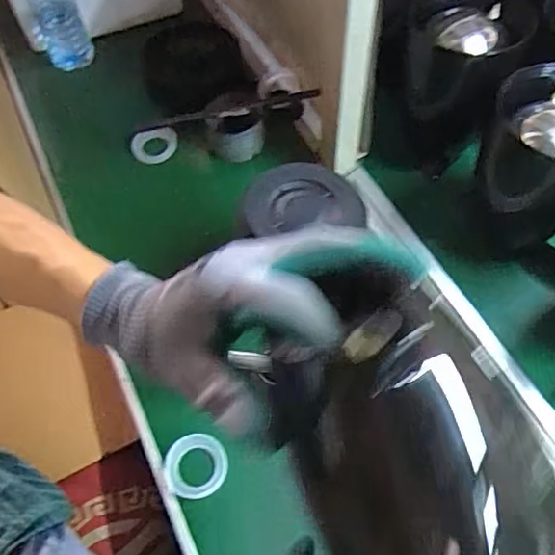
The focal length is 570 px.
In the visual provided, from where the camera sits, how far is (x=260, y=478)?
21.38 inches

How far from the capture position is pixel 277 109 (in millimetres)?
781

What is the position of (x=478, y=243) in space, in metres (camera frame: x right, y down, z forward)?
(0.255, -0.043, 0.725)

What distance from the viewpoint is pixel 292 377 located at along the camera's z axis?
25.8 cm

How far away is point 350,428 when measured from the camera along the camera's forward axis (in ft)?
0.836

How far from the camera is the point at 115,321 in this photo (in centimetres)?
33.4

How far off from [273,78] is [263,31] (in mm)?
145

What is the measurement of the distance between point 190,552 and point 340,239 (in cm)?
36.3

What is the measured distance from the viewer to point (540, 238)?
65.0cm

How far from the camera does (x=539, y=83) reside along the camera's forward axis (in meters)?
0.574

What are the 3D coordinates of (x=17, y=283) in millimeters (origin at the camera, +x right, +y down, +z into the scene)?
(-170, 4, 370)

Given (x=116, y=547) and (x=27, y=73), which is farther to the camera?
(x=27, y=73)

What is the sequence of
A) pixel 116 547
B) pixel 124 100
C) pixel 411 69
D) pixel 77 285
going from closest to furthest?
pixel 77 285 → pixel 116 547 → pixel 411 69 → pixel 124 100

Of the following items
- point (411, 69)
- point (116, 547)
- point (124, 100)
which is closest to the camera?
point (116, 547)

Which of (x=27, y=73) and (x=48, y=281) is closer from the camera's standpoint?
(x=48, y=281)

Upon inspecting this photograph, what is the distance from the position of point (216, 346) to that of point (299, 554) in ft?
0.553

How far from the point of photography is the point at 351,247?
290 mm

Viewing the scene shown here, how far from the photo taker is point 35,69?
0.870m

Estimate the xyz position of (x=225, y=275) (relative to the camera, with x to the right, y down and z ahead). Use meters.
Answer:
(-0.026, -0.001, 0.290)

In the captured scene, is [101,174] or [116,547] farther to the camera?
[101,174]

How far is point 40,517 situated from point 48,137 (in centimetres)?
55.7

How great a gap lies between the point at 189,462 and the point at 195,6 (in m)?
0.746

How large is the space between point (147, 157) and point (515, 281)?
0.486 metres
